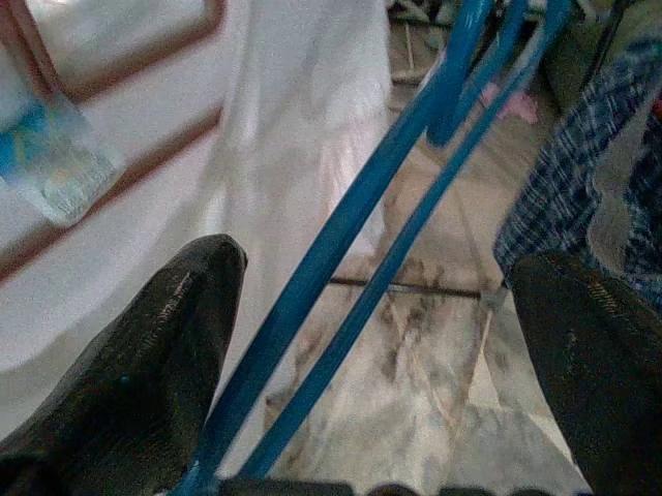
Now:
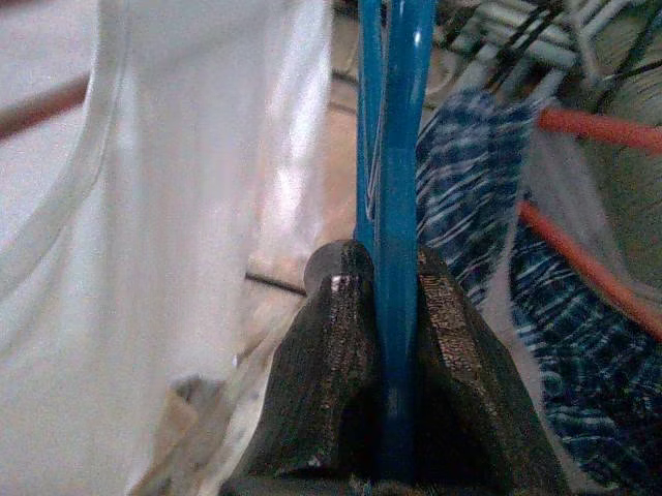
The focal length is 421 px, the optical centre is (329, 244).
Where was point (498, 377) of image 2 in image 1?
on the gripper
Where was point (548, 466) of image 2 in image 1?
on the gripper
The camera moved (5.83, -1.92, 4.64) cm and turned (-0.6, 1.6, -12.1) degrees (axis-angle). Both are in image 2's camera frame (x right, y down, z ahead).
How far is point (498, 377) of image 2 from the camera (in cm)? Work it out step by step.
Same point in image 1: it moves with the camera, so can't triangulate
Estimated depth ≈ 6.1 cm
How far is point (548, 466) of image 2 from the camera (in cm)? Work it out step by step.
Same point in image 1: it moves with the camera, so can't triangulate
Estimated depth ≈ 5.4 cm
